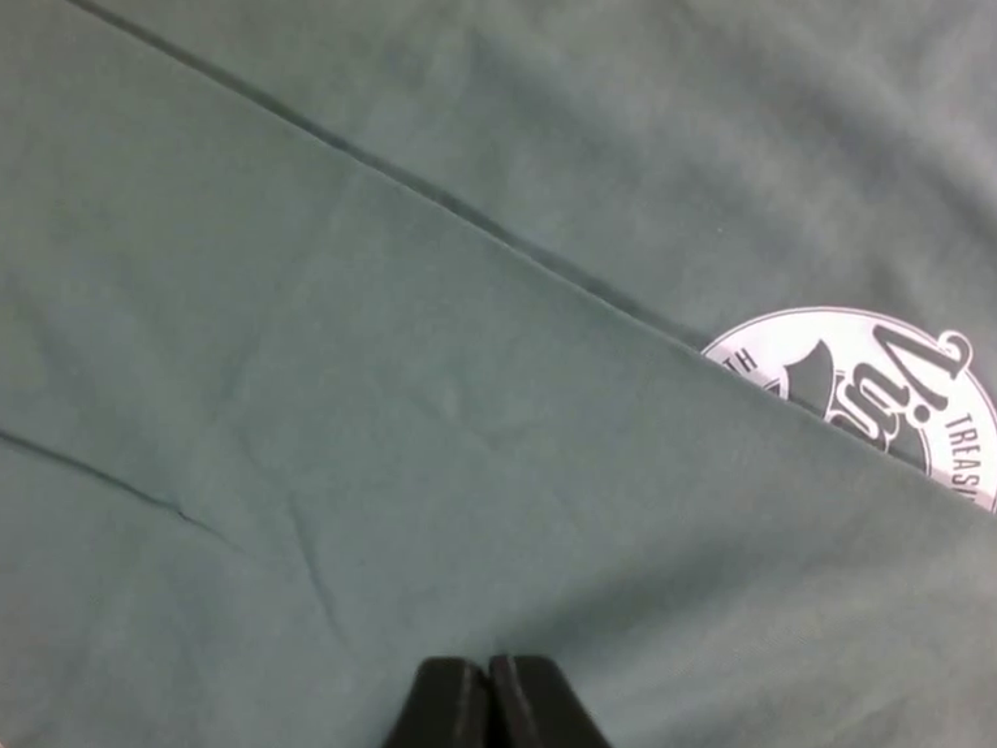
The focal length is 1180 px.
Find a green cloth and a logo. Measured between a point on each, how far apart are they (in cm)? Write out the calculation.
Green cloth: pixel (194, 271), depth: about 30.2 cm
Logo: pixel (883, 379), depth: about 28.8 cm
Offset in the image plane: about 17.3 cm
Depth offset = 30.2 - 28.8 = 1.4 cm
Total distance = sqrt(offset in the image plane^2 + depth offset^2) = sqrt(17.3^2 + 1.4^2) = 17.4 cm
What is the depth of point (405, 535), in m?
0.294
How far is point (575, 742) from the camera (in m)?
0.096
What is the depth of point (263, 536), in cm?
29.7
